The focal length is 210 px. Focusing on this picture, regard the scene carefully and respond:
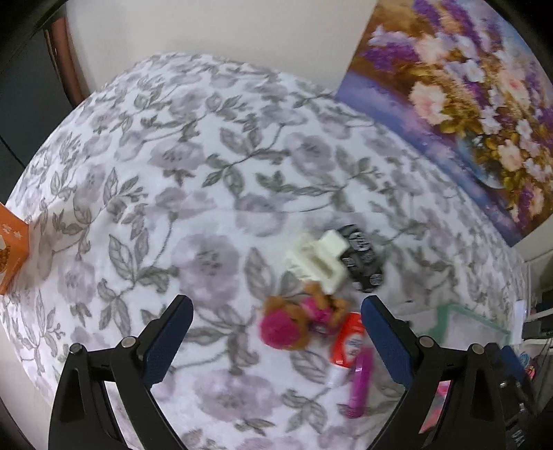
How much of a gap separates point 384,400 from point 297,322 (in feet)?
0.524

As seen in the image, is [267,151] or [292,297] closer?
[292,297]

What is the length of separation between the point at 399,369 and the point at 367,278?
0.137 metres

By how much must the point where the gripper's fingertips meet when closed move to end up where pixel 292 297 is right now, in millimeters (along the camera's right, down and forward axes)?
(16, 21, 61)

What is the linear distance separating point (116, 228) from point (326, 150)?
27.5 cm

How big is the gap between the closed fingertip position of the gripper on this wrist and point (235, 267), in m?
0.073

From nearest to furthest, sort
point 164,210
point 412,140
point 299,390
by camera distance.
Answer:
point 299,390, point 164,210, point 412,140

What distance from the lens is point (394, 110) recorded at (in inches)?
11.05

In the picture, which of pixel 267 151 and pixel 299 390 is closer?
pixel 299 390

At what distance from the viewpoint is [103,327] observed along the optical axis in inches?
5.81

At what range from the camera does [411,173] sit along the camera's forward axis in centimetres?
28.0

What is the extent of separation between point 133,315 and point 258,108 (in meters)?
0.310

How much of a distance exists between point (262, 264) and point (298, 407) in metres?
0.147

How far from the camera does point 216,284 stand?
0.185 meters

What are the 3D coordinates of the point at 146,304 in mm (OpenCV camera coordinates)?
(-122, 63, 166)

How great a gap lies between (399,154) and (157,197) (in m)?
0.358

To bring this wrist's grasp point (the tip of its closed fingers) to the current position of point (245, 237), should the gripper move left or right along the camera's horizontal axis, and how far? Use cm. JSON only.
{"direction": "left", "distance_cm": 2.8}

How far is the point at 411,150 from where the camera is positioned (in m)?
0.305

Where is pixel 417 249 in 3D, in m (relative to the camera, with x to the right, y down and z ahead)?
(0.185, 0.015, 0.232)

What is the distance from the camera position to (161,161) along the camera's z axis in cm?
22.0

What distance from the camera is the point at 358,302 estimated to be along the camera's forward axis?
0.200 meters

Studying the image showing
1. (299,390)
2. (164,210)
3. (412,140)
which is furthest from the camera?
(412,140)

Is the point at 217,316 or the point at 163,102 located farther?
the point at 163,102

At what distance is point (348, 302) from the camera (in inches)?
7.82

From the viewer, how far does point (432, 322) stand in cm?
15.7

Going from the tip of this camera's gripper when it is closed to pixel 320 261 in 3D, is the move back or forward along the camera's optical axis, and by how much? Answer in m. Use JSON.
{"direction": "forward", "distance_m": 0.052}

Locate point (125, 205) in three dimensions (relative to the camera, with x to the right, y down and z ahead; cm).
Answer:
(-16.9, -3.6, 19.4)
